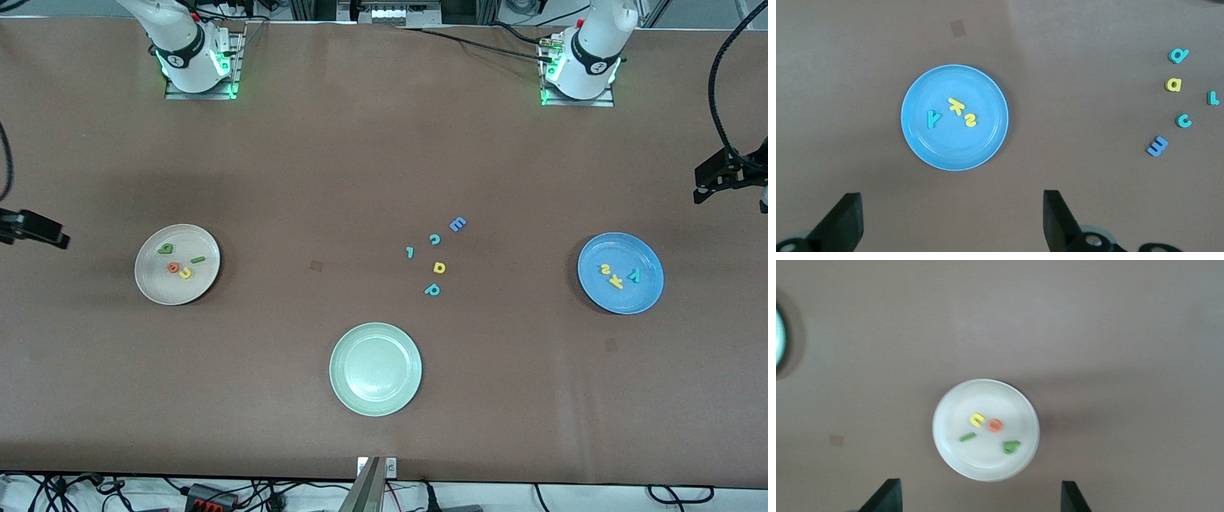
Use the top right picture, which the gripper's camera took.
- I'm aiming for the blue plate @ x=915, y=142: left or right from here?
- Left
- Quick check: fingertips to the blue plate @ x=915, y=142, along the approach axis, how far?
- 0.406 metres
